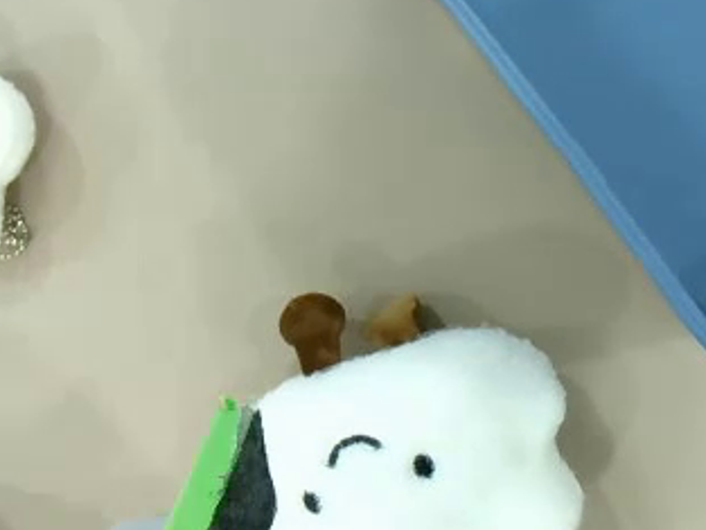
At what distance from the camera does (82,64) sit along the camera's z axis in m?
0.29

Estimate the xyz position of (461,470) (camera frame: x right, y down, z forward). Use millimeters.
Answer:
(27, 53, 205)

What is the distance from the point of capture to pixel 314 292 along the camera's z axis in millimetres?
262

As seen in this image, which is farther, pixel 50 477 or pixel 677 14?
pixel 50 477

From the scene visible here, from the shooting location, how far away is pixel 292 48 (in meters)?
0.27

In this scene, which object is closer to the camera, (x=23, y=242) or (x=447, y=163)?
(x=447, y=163)

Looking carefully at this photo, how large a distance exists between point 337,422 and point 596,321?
8.5cm

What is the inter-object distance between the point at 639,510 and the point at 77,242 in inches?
8.39

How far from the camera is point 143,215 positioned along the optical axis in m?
0.28

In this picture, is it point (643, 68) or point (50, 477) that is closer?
point (643, 68)

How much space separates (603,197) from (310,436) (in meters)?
0.11

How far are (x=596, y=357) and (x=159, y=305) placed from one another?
14.7 cm

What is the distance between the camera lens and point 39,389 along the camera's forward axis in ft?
0.95

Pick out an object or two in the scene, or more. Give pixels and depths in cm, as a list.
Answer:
- worktop (168,161): 27.9 cm
- cloud plush (418,477): 20.6 cm

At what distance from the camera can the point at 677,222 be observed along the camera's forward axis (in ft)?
0.74

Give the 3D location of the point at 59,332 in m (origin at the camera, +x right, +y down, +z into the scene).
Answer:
(-0.109, 0.025, 0.289)

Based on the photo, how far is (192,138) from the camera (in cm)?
27.7

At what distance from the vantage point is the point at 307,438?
0.706 ft
